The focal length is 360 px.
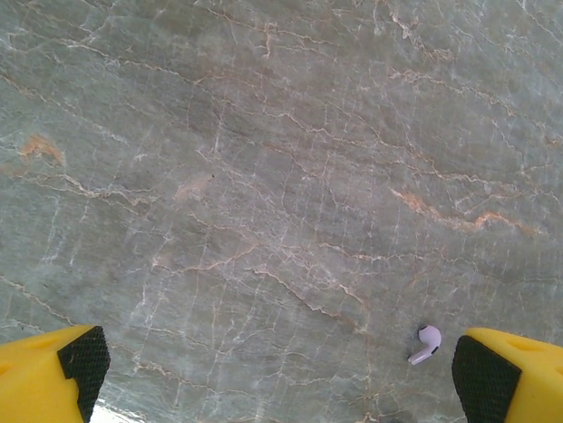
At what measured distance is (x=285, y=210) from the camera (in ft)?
0.75

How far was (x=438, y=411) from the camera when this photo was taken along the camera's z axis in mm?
292

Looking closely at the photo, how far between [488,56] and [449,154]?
0.304 ft

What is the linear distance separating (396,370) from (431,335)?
3.9cm

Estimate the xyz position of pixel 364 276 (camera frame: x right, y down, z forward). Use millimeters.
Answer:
(59, 46, 255)

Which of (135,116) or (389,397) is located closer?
(135,116)

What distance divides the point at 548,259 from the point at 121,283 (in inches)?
14.65

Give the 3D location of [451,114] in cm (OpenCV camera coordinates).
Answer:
(13.5, -7.6, 28.2)

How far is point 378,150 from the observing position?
10.03 inches

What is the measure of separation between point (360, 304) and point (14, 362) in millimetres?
218

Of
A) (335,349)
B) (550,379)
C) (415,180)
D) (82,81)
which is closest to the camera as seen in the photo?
(550,379)

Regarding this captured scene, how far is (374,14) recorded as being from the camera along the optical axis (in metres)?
0.25

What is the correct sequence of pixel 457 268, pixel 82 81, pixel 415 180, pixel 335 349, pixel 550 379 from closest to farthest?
pixel 550 379 → pixel 82 81 → pixel 335 349 → pixel 415 180 → pixel 457 268

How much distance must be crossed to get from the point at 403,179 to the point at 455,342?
0.479 ft

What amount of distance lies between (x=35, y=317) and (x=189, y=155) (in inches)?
4.50

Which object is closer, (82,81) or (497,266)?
(82,81)

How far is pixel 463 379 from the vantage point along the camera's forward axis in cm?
8.8

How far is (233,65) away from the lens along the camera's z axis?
21.0 cm

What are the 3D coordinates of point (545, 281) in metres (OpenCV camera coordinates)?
(0.251, 0.067, 0.340)

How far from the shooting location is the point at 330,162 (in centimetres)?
24.0

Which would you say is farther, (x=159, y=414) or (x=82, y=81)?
(x=159, y=414)

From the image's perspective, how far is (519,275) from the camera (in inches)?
12.78

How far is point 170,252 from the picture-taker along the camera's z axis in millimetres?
201
